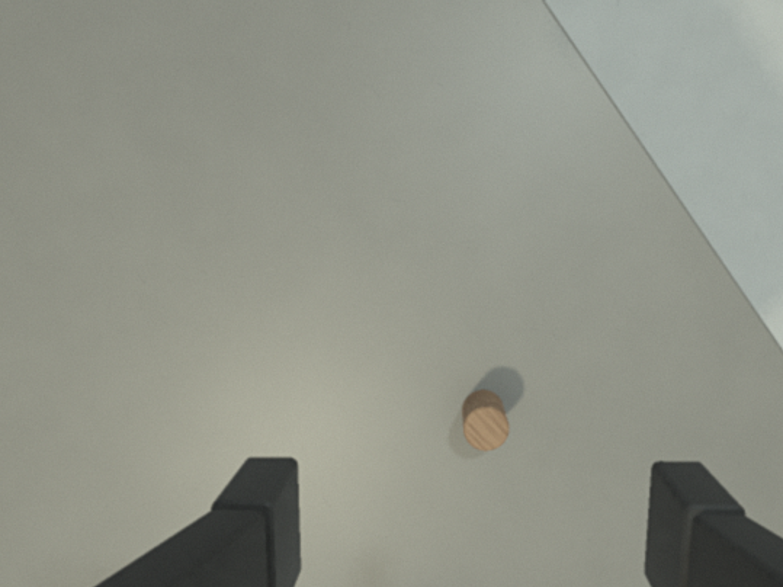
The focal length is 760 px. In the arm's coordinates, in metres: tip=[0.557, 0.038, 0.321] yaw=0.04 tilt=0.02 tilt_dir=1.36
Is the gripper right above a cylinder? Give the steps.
Cylinder: at (484, 420)
Spot straight below the gripper: (454, 301)
Gap right in the image ~ 0.018 m
Gap up in the image ~ -0.064 m
Image right, in the arm's axes = (cos(yaw), sin(yaw)) = (cos(0.04), sin(0.04)) = (0.999, 0.040)
Image up, in the arm's axes = (-sin(yaw), cos(yaw)) = (-0.040, 0.999)
Move = gap right * image right + gap up * image up = 0.018 * (0.999, 0.040) + (-0.064) * (-0.040, 0.999) = (0.021, -0.063) m
Goal = tip + move = (0.557, 0.038) + (0.021, -0.063) = (0.578, -0.025) m
Length of the move = sqrt(0.021**2 + (-0.063)**2) = 0.066 m
Lined up (within 0.02 m)? 0.066 >= 0.02, so no
